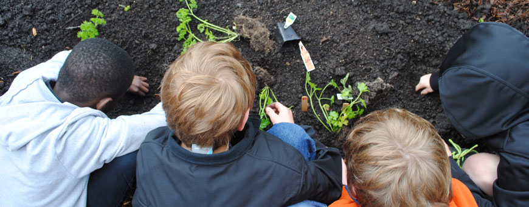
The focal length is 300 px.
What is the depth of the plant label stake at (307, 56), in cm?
255.9
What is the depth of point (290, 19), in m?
2.609
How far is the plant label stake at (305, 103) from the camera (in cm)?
244.9
